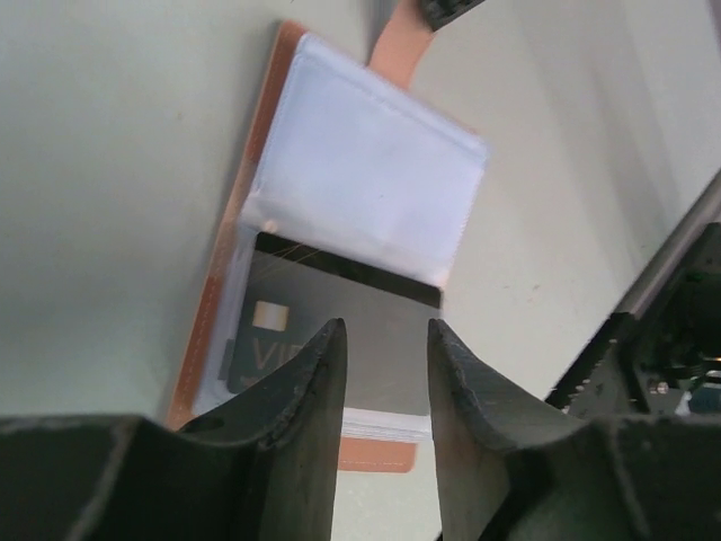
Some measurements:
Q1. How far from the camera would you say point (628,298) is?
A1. Approx. 0.320 m

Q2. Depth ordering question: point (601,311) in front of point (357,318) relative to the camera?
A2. No

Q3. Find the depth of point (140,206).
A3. Approx. 0.155 m

